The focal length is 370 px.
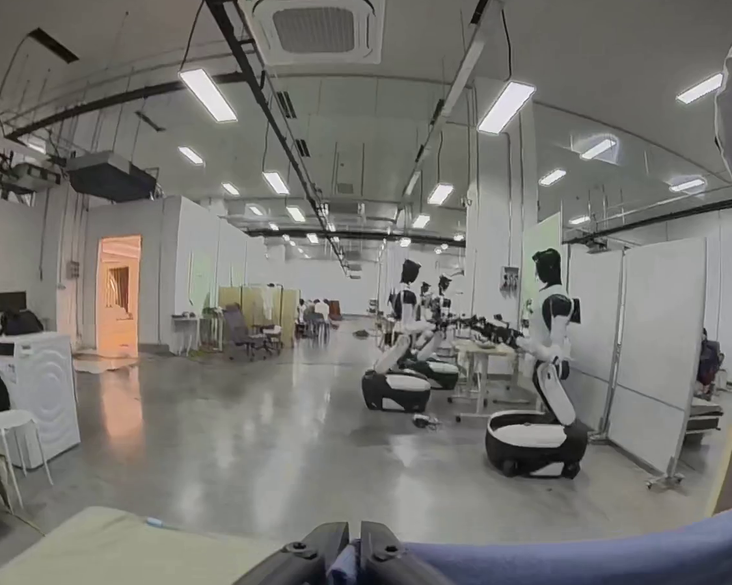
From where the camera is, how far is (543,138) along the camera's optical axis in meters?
6.657

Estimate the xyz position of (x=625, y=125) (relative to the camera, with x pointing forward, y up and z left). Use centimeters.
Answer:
(599.4, 369.3, -521.2)

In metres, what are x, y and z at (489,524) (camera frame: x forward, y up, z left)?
(1.589, -1.177, -0.668)

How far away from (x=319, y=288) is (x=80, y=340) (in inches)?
208.25

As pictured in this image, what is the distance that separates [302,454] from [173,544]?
6.121ft

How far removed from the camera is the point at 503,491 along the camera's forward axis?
1.966 metres

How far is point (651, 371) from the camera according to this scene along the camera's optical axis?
2.335 meters

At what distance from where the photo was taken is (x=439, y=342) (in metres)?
4.968

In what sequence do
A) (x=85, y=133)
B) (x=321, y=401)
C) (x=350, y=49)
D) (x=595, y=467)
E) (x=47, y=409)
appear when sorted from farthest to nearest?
(x=85, y=133)
(x=321, y=401)
(x=350, y=49)
(x=595, y=467)
(x=47, y=409)

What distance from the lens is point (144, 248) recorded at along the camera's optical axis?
6.431 metres

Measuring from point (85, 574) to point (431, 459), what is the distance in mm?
2354

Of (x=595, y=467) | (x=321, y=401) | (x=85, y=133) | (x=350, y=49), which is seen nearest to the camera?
(x=595, y=467)

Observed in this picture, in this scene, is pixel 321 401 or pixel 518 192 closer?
pixel 321 401

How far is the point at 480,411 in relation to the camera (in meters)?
3.716

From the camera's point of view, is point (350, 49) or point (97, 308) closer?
point (350, 49)

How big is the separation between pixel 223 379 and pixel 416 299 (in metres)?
2.920

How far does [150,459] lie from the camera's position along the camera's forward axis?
2.071m

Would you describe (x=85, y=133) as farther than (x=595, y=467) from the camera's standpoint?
Yes

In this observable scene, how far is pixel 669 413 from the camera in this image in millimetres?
2028

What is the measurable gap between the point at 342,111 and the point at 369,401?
5.787 meters

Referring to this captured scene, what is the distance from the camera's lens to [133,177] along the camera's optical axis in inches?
225.04

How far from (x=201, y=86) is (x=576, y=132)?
6.864 metres

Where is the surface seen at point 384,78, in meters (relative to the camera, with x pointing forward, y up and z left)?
(6.146, 3.955, -0.350)
